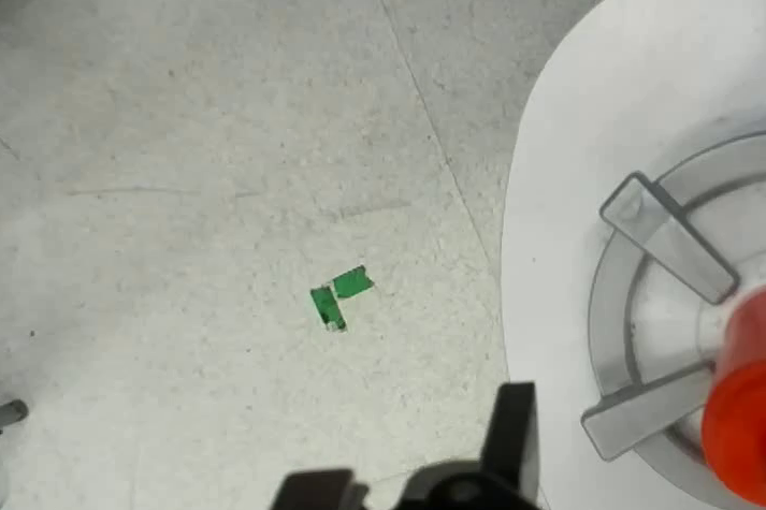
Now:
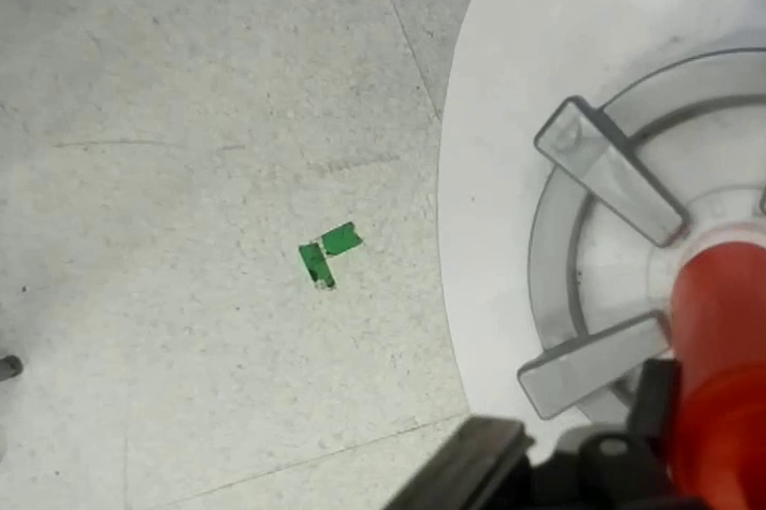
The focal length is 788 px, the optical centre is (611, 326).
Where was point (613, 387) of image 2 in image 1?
[667, 431]
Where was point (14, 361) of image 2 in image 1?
[20, 405]
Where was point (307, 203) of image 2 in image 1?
[319, 248]
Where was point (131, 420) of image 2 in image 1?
[138, 462]
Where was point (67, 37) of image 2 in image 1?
[83, 89]
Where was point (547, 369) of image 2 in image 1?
[608, 415]
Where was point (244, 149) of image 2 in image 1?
[257, 196]
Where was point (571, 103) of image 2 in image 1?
[633, 178]
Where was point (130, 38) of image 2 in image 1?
[146, 90]
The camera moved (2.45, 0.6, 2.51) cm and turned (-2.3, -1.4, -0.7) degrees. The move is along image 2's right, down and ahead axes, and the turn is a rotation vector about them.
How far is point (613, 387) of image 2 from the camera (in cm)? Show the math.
In image 1: (667, 431)
Lens distortion: small
Corrected for the turn = (667, 431) rotated by (2.3, 1.4, 0.7) degrees = (685, 400)
Parallax in x = 685 - 613 = 72 px
Pixels from centre = 685 - 611 = 74 px
Depth = (focal length × move right - pixels from centre × move ahead) / parallax = (788 × 2.45 - 74 × 2.51) / 72 = (1930.6 - 185.74) / 72 = 1744.86 / 72 = 24.2 cm
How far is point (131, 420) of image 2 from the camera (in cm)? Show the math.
In image 1: (138, 462)
Lens distortion: small
Corrected for the turn = (138, 462) rotated by (2.3, 1.4, 0.7) degrees = (165, 422)
Parallax in x = 165 - 131 = 34 px
Pixels from centre = 165 - 611 = -446 px
Depth = (focal length × move right - pixels from centre × move ahead) / parallax = (788 × 2.45 - (-446) × 2.51) / 34 = (1930.6 - (-1119.46)) / 34 = 3050.06 / 34 = 89.7 cm
